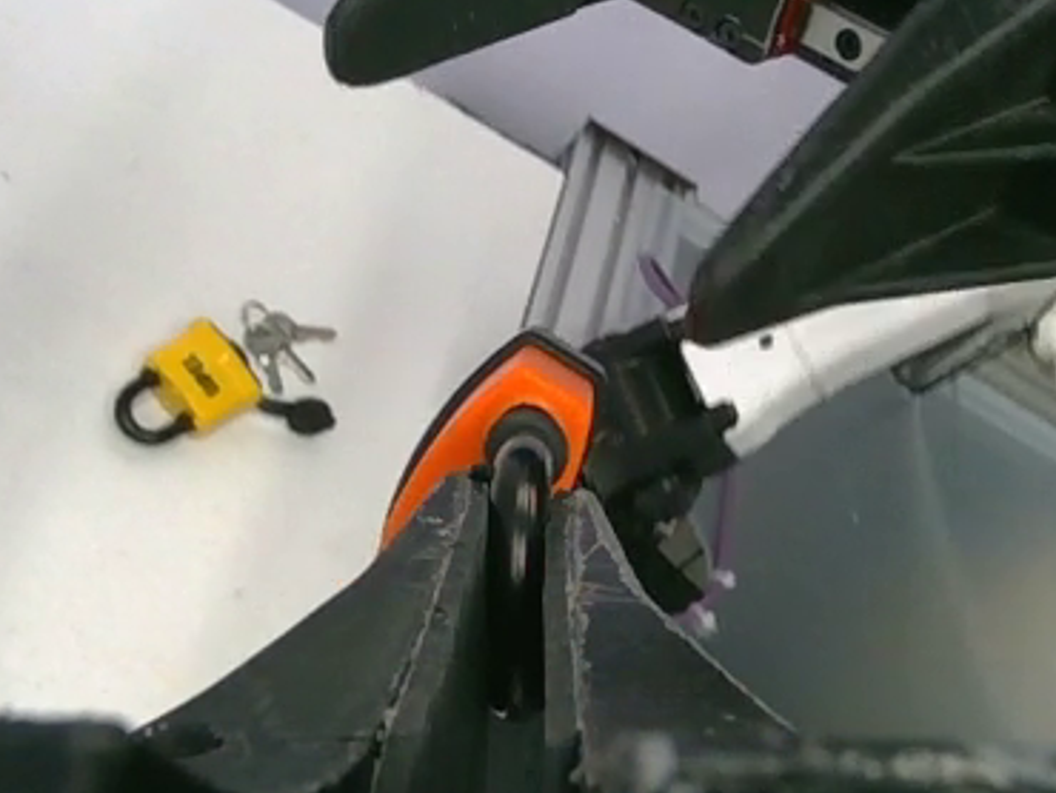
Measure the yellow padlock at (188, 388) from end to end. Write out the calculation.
True span ~ 6.4 cm
Opposite edges: (127, 433), (240, 351)
Span in pixels = sqrt((240 - 127)**2 + (433 - 351)**2) = 140 px
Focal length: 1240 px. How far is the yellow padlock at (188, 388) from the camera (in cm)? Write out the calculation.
Depth = focal length * true span / span in pixels = 1240 * 6.4 / 140 = 56.7 cm
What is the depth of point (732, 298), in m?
0.170
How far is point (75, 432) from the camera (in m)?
0.564
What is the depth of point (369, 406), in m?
0.654
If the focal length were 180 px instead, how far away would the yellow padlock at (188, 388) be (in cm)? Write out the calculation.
Depth = focal length * true span / span in pixels = 180 * 6.4 / 140 = 8.2 cm
